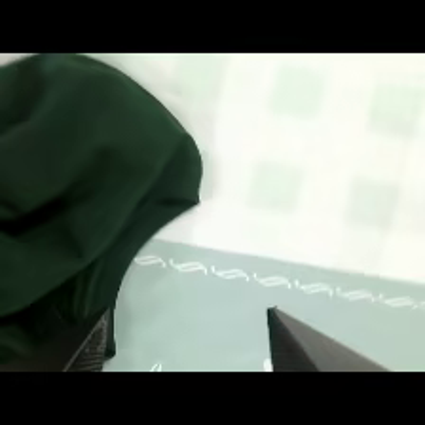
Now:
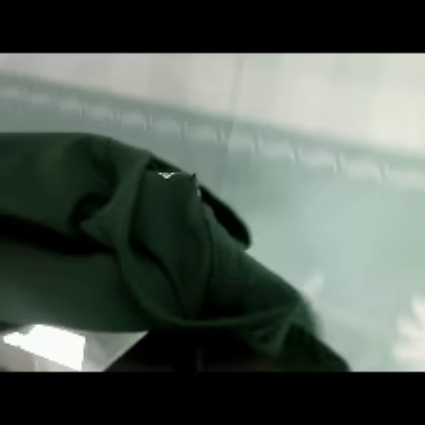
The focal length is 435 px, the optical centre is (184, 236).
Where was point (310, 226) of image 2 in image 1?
[154, 313]
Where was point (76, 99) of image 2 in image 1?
out of view
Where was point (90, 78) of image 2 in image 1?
out of view
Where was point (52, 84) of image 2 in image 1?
out of view
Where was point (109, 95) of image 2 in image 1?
out of view
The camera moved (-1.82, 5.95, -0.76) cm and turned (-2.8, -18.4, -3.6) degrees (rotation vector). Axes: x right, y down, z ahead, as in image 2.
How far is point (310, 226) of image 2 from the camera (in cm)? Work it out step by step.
Match in image 1: (154, 313)
Lens distortion: small
With the camera's turn undone = (154, 313) rotated by (2.8, 18.4, 3.6) degrees = (291, 295)
Shift in y = 295 - 226 = 69 px
Pixels from centre = 295 - 236 = 59 px
Depth = (focal length * move down - pixels from centre * move ahead) / shift = (435 * 5.95 - 59 * (-0.76)) / 69 = (2588.25 - (-44.84)) / 69 = 2633.09 / 69 = 38.2 cm
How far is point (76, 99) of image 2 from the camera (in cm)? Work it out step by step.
Match in image 1: out of view, so can't triangulate
Estimated depth: about 43.8 cm
